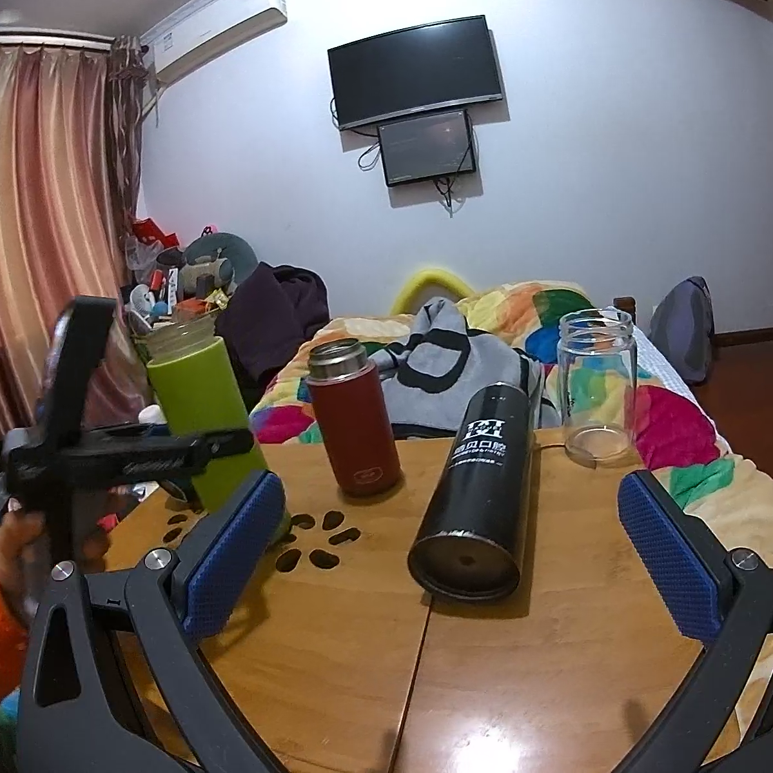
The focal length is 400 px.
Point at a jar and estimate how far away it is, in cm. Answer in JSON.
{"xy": [597, 386], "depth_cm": 29.9}
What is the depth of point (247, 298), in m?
1.02
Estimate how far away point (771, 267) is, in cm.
158.2
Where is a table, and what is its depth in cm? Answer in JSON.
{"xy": [341, 644], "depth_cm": 18.4}
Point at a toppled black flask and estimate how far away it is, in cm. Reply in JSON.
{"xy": [475, 489], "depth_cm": 22.3}
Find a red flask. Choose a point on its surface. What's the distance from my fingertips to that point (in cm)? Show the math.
Where the fingertips would meet: pixel (450, 473), depth ≈ 12.9 cm
Red flask: pixel (356, 416), depth ≈ 30.6 cm
Ahead = object depth - fingertip depth = 30.6 - 12.9 = 17.7 cm
Right of the fingertips ≈ -7.2 cm
Down from the fingertips ≈ 0.5 cm
Distance = √(ahead² + right² + down²) = √(17.7² + (-7.2)² + 0.5²) = 19.1 cm
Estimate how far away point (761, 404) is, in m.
1.29
